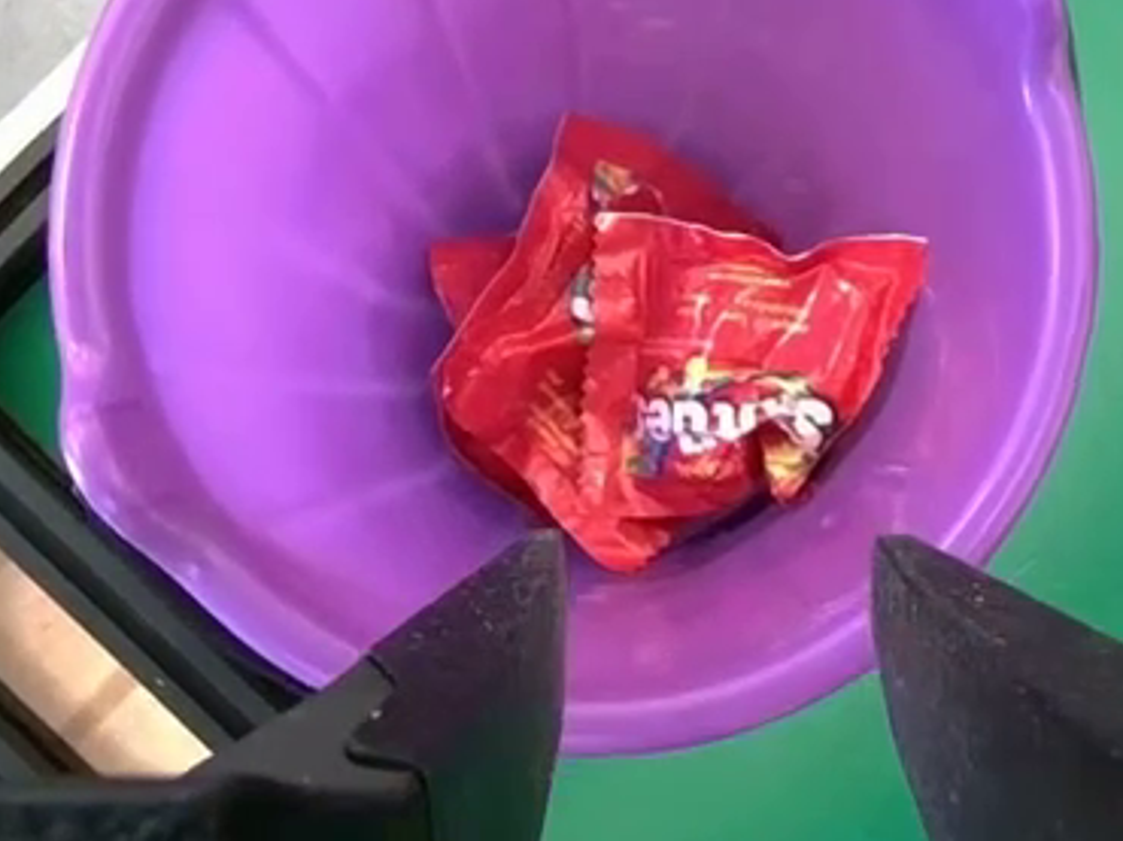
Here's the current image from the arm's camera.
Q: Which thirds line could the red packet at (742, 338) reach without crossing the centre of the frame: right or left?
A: right
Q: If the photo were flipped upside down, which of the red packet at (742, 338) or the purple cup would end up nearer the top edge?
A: the red packet
